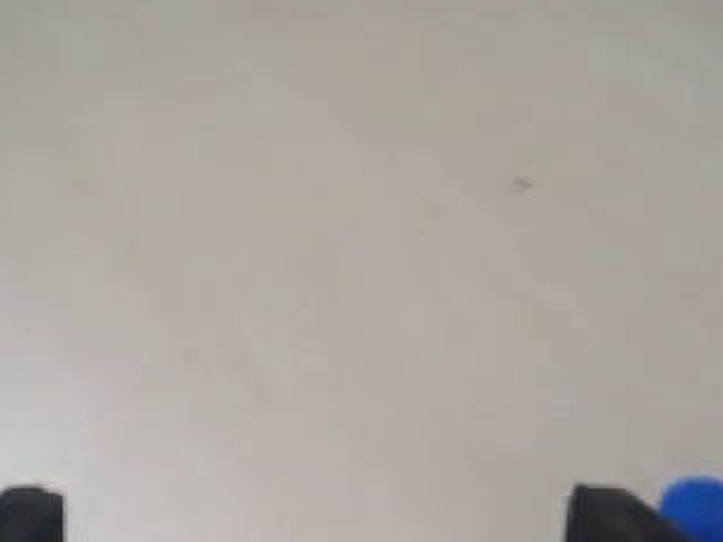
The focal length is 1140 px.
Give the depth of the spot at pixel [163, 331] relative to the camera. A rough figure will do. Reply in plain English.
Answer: Approximately 333 mm.
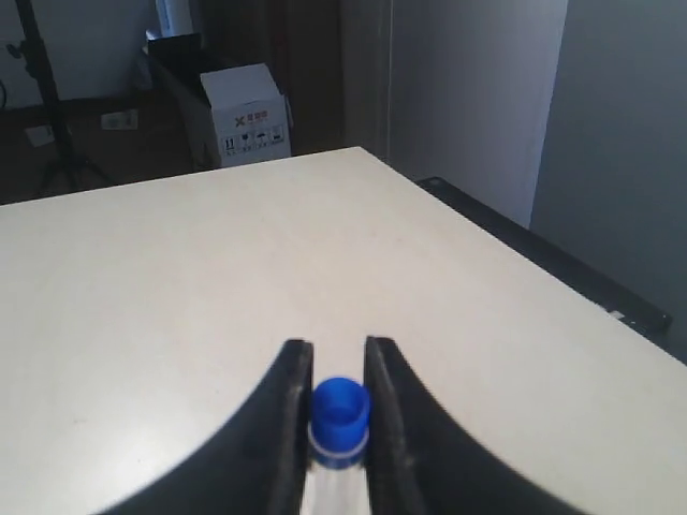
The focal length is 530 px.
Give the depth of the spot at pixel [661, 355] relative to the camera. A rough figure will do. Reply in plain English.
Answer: Approximately 389 mm.
